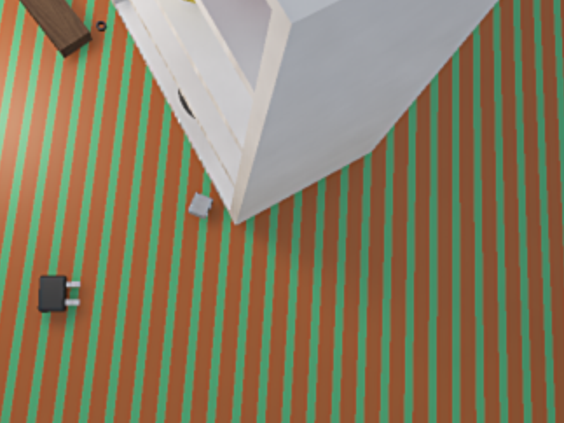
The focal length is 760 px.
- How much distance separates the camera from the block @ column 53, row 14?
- approximately 99.2 centimetres
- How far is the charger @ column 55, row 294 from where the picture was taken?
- approximately 93.3 centimetres
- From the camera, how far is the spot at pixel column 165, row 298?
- approximately 97.0 centimetres
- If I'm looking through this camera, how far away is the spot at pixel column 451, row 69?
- approximately 107.0 centimetres
